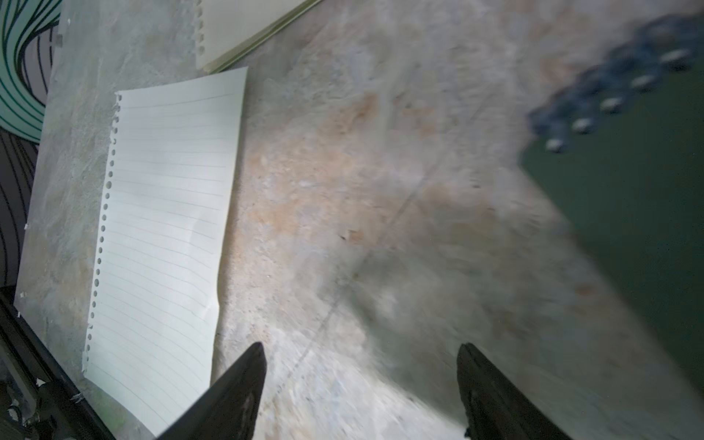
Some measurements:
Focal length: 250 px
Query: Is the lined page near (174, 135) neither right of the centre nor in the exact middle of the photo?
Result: yes
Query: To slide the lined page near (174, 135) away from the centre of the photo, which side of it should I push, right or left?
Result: right
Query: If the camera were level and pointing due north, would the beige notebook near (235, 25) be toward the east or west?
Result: west
